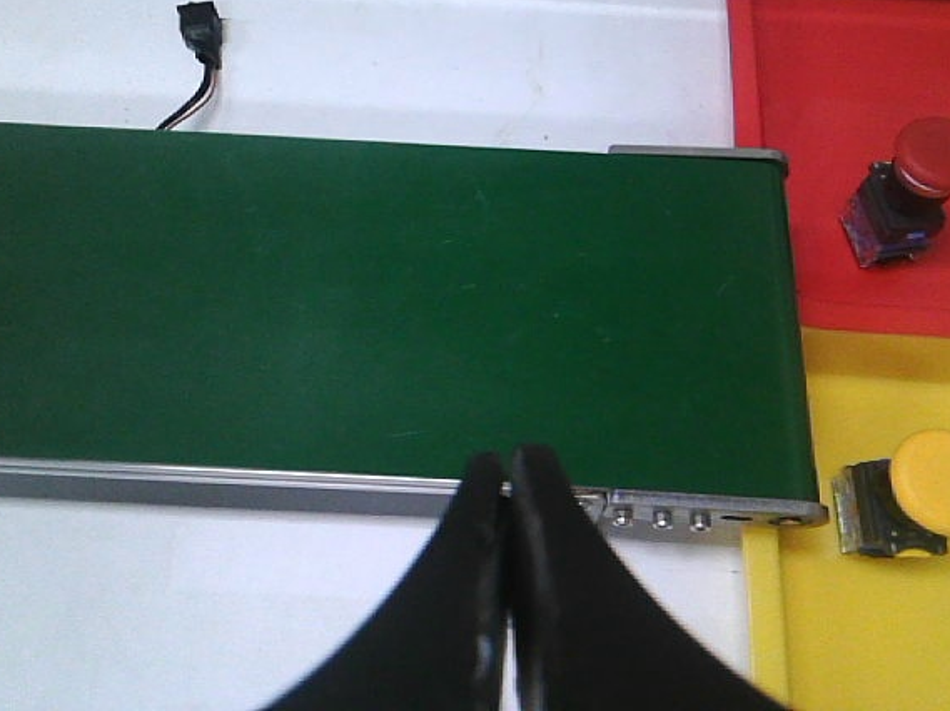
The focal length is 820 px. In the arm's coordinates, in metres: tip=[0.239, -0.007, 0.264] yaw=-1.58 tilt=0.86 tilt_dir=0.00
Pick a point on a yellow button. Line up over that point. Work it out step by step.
Yellow button: pixel (922, 494)
Spot straight below the gripper: (536, 667)
Error right in the picture ≈ 0.139 m
Error up in the picture ≈ 0.048 m
Picture right, in the arm's axes = (cos(yaw), sin(yaw)) = (cos(-1.58), sin(-1.58)) = (-0.009, -1.000)
Picture up, in the arm's axes = (-sin(yaw), cos(yaw)) = (1.000, -0.009)
Move = error right × picture right + error up × picture up = 0.139 × (-0.009, -1.000) + 0.048 × (1.000, -0.009) = (0.047, -0.139) m
New position = tip + move = (0.239, -0.007) + (0.047, -0.139) = (0.286, -0.146) m
Length of the move = √(0.047² + (-0.139)²) = 0.147 m
Already lined up (within 0.02 m)? 0.147 ≥ 0.02, so no
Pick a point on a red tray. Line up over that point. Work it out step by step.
Red tray: pixel (812, 77)
Spot straight below the gripper: (536, 667)
Error right in the picture ≈ 0.167 m
Error up in the picture ≈ 0.304 m
Picture right, in the arm's axes = (cos(yaw), sin(yaw)) = (cos(-1.58), sin(-1.58)) = (-0.009, -1.000)
Picture up, in the arm's axes = (-sin(yaw), cos(yaw)) = (1.000, -0.009)
Move = error right × picture right + error up × picture up = 0.167 × (-0.009, -1.000) + 0.304 × (1.000, -0.009) = (0.302, -0.170) m
New position = tip + move = (0.239, -0.007) + (0.302, -0.170) = (0.541, -0.177) m
Length of the move = √(0.302² + (-0.170)²) = 0.347 m
Already lined up (within 0.02 m)? 0.347 ≥ 0.02, so no
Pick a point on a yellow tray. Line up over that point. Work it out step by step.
Yellow tray: pixel (912, 630)
Spot straight below the gripper: (536, 667)
Error right in the picture ≈ 0.156 m
Error up in the picture ≈ 0.012 m
Picture right, in the arm's axes = (cos(yaw), sin(yaw)) = (cos(-1.58), sin(-1.58)) = (-0.009, -1.000)
Picture up, in the arm's axes = (-sin(yaw), cos(yaw)) = (1.000, -0.009)
Move = error right × picture right + error up × picture up = 0.156 × (-0.009, -1.000) + 0.012 × (1.000, -0.009) = (0.011, -0.156) m
New position = tip + move = (0.239, -0.007) + (0.011, -0.156) = (0.250, -0.163) m
Length of the move = √(0.011² + (-0.156)²) = 0.156 m
Already lined up (within 0.02 m)? 0.156 ≥ 0.02, so no
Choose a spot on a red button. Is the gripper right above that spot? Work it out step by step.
Red button: pixel (912, 186)
Spot straight below the gripper: (536, 667)
Error right in the picture ≈ 0.169 m
Error up in the picture ≈ 0.183 m
Picture right, in the arm's axes = (cos(yaw), sin(yaw)) = (cos(-1.58), sin(-1.58)) = (-0.009, -1.000)
Picture up, in the arm's axes = (-sin(yaw), cos(yaw)) = (1.000, -0.009)
Move = error right × picture right + error up × picture up = 0.169 × (-0.009, -1.000) + 0.183 × (1.000, -0.009) = (0.181, -0.171) m
New position = tip + move = (0.239, -0.007) + (0.181, -0.171) = (0.420, -0.178) m
Length of the move = √(0.181² + (-0.171)²) = 0.249 m
Lined up (within 0.02 m)? 0.249 ≥ 0.02, so no
